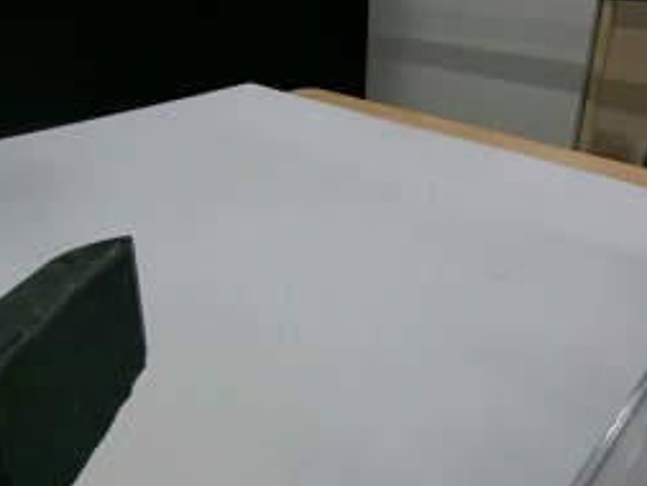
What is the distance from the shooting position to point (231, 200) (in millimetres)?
398

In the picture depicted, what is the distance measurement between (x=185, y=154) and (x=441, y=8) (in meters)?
1.341

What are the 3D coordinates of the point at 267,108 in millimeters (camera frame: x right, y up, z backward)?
(-61, 147, -606)

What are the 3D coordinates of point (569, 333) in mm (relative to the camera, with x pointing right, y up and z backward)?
(116, -43, -258)

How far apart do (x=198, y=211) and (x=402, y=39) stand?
1512 mm

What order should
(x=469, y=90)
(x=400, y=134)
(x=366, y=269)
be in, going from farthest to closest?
(x=469, y=90) > (x=400, y=134) > (x=366, y=269)

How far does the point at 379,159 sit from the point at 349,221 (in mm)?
113

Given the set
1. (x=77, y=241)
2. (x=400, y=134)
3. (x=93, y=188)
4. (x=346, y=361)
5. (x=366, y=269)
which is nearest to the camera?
(x=346, y=361)

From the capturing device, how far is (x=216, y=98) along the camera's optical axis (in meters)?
0.645

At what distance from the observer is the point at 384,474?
197 mm

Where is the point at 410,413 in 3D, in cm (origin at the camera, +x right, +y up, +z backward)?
(3.5, -6.7, -22.0)

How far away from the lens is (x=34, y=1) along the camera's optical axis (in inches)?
46.29

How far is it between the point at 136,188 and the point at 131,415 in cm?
23.6

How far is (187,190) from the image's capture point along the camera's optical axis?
41.9 cm

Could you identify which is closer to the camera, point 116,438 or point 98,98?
point 116,438

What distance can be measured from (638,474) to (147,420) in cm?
18.2

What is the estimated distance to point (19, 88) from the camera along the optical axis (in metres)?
1.208

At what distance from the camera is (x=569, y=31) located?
53.41 inches

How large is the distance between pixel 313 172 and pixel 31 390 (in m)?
0.385

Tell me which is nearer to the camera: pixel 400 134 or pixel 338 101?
pixel 400 134

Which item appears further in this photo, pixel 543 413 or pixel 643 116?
pixel 643 116

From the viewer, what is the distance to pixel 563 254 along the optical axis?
0.321 m

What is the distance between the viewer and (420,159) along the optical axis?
1.501 feet
